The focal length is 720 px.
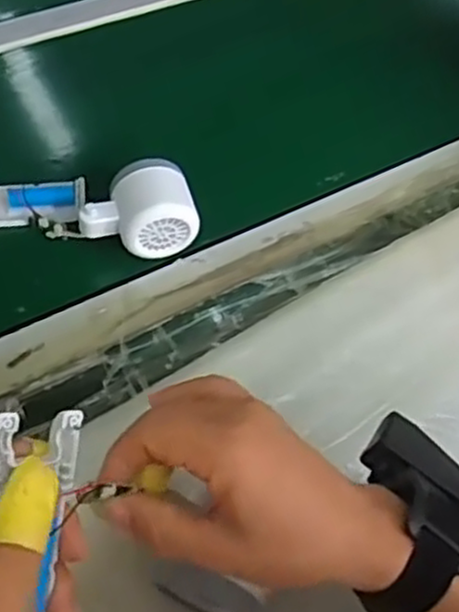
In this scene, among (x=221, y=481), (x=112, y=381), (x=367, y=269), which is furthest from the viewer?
(x=367, y=269)

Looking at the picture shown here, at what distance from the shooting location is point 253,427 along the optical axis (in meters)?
0.326

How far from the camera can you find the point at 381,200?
22.91 inches

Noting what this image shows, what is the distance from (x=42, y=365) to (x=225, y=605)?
189 mm

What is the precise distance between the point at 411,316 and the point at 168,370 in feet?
0.584

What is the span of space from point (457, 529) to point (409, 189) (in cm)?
32.2

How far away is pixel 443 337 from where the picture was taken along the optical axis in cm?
50.9

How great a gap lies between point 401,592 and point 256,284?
250mm

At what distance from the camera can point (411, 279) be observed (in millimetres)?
535

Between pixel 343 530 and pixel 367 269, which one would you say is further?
pixel 367 269

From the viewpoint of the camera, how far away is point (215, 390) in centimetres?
37.5

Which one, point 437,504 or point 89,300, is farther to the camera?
point 89,300

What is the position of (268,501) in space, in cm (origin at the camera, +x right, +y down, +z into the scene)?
(1.7, 8.3, 31.7)

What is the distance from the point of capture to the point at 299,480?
322mm

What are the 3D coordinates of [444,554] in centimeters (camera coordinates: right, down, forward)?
(9.6, 11.0, 33.2)

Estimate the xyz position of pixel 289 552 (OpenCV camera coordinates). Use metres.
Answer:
(0.026, 0.105, 0.319)

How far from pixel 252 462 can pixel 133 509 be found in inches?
2.41

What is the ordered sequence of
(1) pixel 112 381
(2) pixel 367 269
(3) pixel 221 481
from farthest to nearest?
(2) pixel 367 269 → (1) pixel 112 381 → (3) pixel 221 481

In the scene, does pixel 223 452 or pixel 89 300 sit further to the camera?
pixel 89 300

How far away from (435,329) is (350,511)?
0.219m

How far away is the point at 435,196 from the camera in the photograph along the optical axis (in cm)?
58.4

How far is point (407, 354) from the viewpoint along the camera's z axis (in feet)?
1.655

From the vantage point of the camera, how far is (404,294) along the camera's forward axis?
0.528 m
